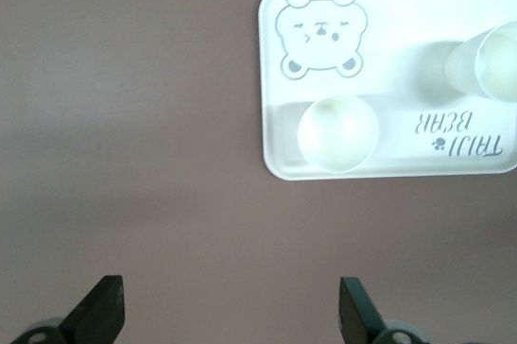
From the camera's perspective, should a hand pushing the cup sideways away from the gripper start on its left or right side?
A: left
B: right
A
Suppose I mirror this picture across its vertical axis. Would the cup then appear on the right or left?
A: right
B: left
B
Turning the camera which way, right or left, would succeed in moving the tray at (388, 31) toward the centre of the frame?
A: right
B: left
A
